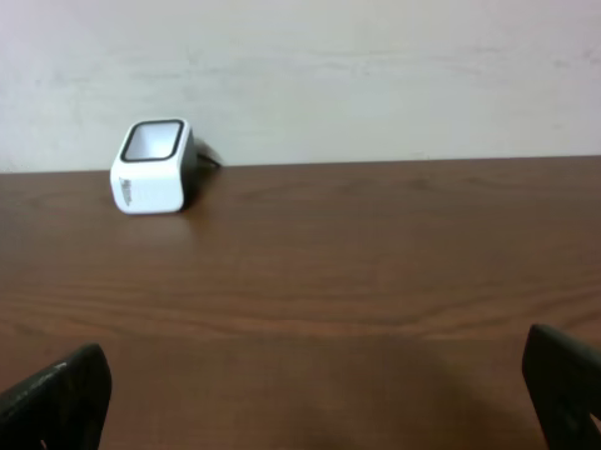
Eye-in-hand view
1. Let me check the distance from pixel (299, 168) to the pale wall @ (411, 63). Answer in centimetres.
21.0 centimetres.
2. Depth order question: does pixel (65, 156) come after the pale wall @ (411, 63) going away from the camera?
Yes.
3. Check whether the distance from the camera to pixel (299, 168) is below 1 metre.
Yes.
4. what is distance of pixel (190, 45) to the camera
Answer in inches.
21.6 inches.
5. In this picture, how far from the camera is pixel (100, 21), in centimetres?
54.4 centimetres.
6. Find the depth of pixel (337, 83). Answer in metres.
0.559 metres.
